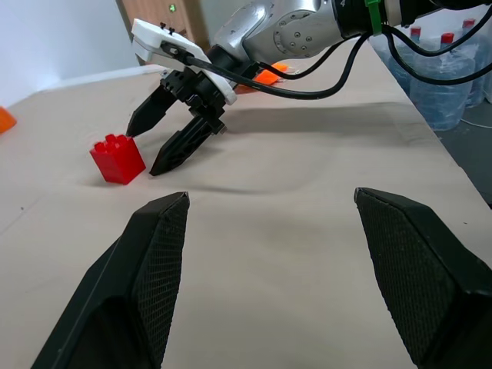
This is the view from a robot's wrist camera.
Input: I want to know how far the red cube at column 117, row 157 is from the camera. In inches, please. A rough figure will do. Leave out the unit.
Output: 11
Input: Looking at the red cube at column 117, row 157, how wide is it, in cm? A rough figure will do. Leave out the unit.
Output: 4
